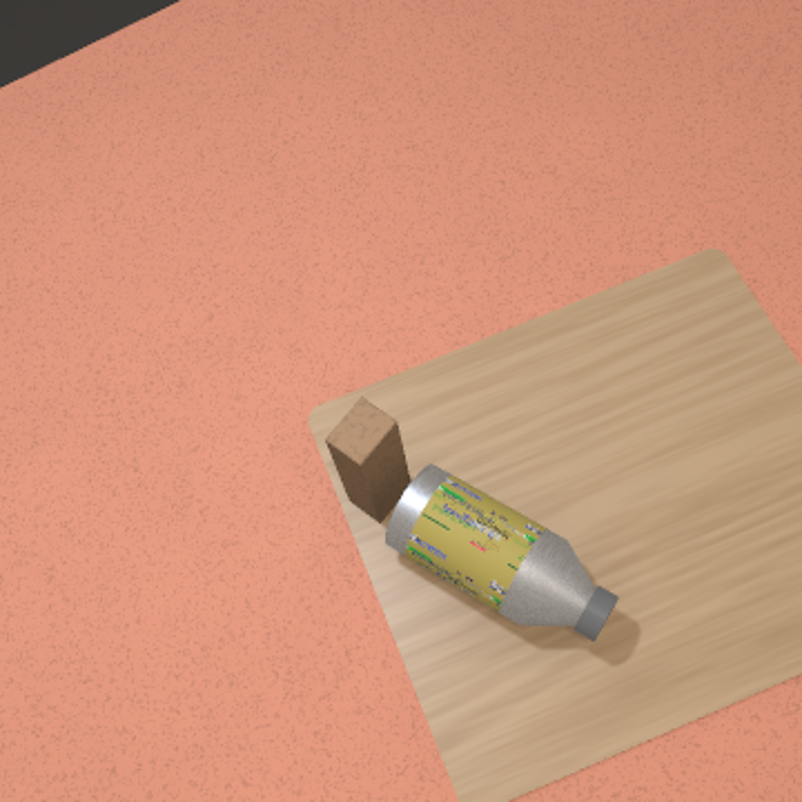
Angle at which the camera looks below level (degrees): 65
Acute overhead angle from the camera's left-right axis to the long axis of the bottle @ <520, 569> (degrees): 33
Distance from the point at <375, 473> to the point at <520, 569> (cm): 10
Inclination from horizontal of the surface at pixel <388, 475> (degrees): 90
